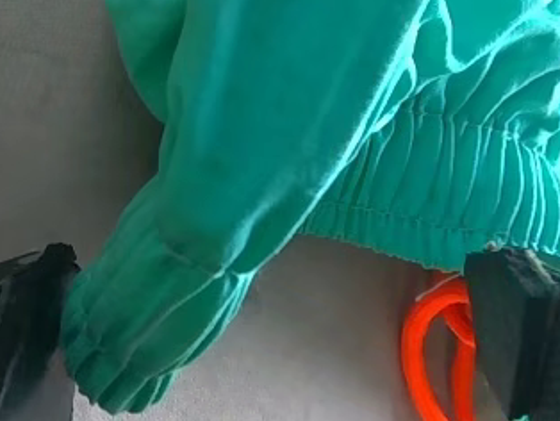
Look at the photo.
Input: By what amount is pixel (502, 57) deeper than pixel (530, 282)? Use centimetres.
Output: Around 3.0 cm, I think.
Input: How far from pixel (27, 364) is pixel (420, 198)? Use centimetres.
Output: Just about 7.3 cm.
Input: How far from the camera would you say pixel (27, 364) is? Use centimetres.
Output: 7.3 cm from the camera.
